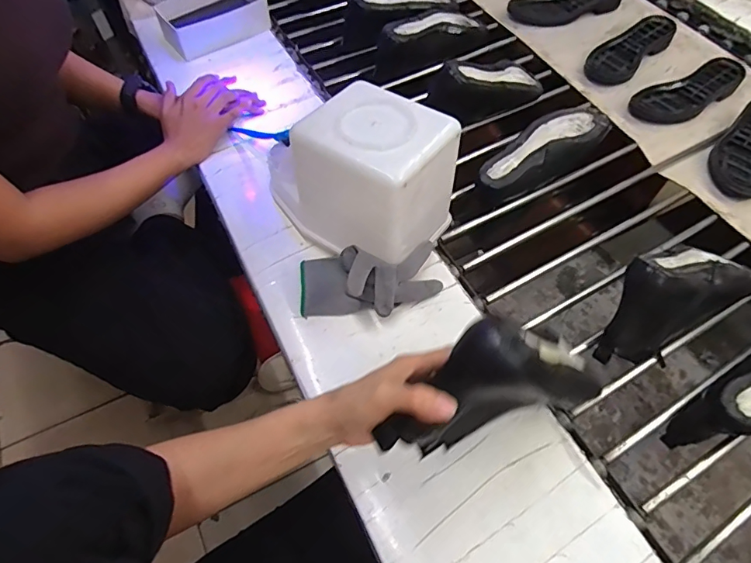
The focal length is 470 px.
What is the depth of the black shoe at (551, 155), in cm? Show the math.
Edge pixels: (477, 184), (608, 119)
Real size parallel to the image plane ≈ 22.6 cm
Size in pixels = √((608 − 477)² + (184 − 119)²) = 146 px
Depth = focal length × real size / size in pixels = 470 × 22.6 / 146 = 72.8 cm
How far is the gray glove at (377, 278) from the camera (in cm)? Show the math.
Edge pixels: (300, 293), (443, 284)
Real size parallel to the image plane ≈ 17.2 cm
Size in pixels = √((443 − 300)² + (293 − 284)²) = 143 px
Depth = focal length × real size / size in pixels = 470 × 17.2 / 143 = 56.5 cm
